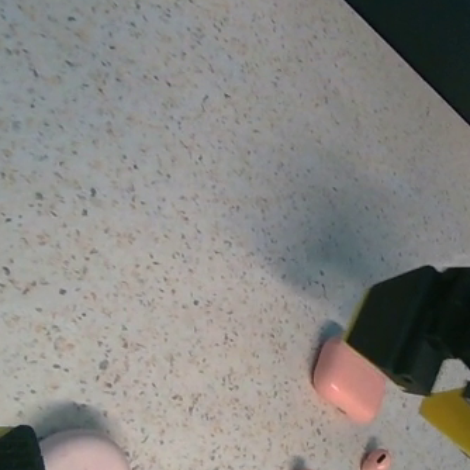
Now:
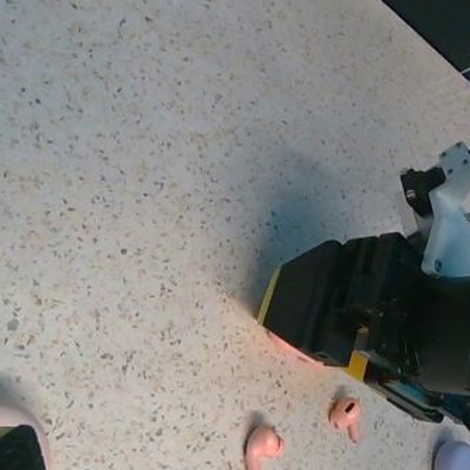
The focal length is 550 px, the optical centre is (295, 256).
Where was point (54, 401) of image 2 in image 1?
[132, 436]
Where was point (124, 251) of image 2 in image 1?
[196, 302]
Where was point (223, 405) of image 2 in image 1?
[270, 449]
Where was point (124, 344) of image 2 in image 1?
[192, 386]
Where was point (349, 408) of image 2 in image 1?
[381, 459]
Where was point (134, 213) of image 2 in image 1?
[206, 268]
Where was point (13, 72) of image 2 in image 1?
[117, 141]
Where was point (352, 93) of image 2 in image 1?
[393, 163]
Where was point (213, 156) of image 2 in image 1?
[273, 219]
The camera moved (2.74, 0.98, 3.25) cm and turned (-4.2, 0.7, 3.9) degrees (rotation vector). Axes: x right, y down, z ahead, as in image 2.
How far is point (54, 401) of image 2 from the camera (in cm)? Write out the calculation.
Match in image 1: (132, 436)
Lens distortion: small
Without the rotation = (132, 436) rotated by (4.2, -0.7, -3.9) degrees = (139, 404)
Disparity in x = 139 - 54 = 85 px
Pixels from centre = 139 - 295 = -156 px
Depth = (focal length × move right - pixels from centre × move ahead) / disparity = (550 × 2.74 - (-156) × 3.25) / 85 = (1507 - (-507)) / 85 = 2014 / 85 = 23.7 cm
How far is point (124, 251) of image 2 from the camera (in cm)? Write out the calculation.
Match in image 1: (196, 302)
Lens distortion: small
Without the rotation = (196, 302) rotated by (4.2, -0.7, -3.9) degrees = (191, 269)
Disparity in x = 191 - 124 = 67 px
Pixels from centre = 191 - 295 = -104 px
Depth = (focal length × move right - pixels from centre × move ahead) / disparity = (550 × 2.74 - (-104) × 3.25) / 67 = (1507 - (-338)) / 67 = 1845 / 67 = 27.5 cm
